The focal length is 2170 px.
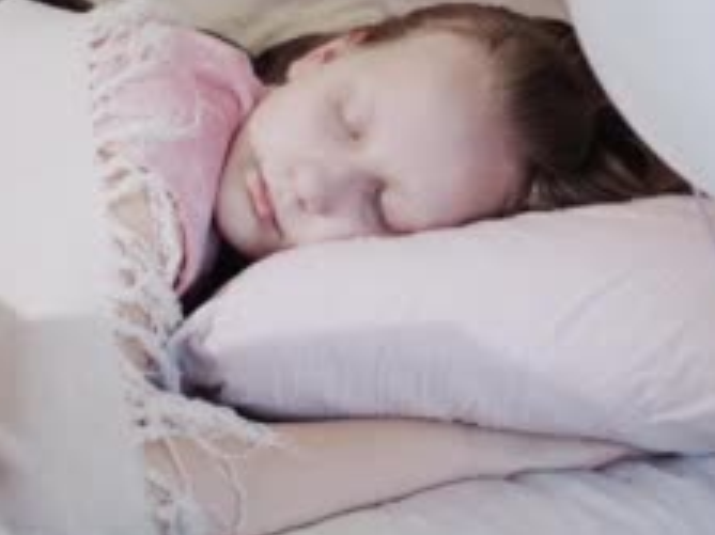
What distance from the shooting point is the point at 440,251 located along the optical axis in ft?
4.42

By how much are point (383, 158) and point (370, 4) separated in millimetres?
514

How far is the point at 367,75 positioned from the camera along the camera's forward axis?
1492mm

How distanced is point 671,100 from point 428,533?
36cm

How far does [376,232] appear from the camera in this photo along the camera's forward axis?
58.3 inches

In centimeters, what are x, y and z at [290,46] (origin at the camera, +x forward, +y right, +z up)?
(184, -6, 19)

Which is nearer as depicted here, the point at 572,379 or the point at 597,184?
the point at 572,379

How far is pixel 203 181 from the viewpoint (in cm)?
144

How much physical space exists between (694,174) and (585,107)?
0.54 m

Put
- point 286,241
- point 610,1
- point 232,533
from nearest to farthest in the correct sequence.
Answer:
point 610,1
point 232,533
point 286,241

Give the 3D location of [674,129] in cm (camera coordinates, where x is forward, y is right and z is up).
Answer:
(99, 14, 6)

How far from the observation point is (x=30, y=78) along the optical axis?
4.72ft

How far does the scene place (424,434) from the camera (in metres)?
1.31

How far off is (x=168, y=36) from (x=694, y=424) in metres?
0.46

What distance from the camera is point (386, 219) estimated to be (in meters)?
1.48

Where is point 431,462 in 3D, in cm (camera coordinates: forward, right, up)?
(130, 4, -12)

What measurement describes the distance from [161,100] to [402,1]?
552mm

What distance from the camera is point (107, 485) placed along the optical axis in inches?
47.1

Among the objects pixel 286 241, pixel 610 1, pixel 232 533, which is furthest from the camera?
pixel 286 241

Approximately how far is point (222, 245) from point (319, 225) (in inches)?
3.7

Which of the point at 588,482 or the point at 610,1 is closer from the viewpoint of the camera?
the point at 610,1

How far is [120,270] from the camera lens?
1314mm

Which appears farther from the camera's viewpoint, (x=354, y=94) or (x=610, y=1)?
(x=354, y=94)
